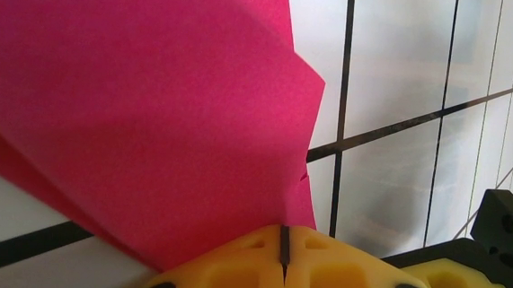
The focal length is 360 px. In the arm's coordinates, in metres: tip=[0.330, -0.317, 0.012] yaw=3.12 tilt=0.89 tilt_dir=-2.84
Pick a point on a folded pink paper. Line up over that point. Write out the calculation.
Folded pink paper: at (147, 76)
Spot straight below the gripper: (275, 238)
Offset right in the image ~ -0.034 m
Offset up in the image ~ 0.047 m
Image right, in the arm's axes = (cos(yaw), sin(yaw)) = (cos(3.12), sin(3.12)) = (-1.000, 0.022)
Image up, in the arm's axes = (-sin(yaw), cos(yaw)) = (-0.022, -1.000)
Move = offset right * image right + offset up * image up = -0.034 * (-1.000, 0.022) + 0.047 * (-0.022, -1.000) = (0.033, -0.048) m
Goal = tip + move = (0.330, -0.317) + (0.033, -0.048) = (0.363, -0.365) m
Distance to move = sqrt(0.033**2 + (-0.048)**2) = 0.058 m
Lined up to begin with (within 0.02 m)? 0.058 >= 0.02, so no
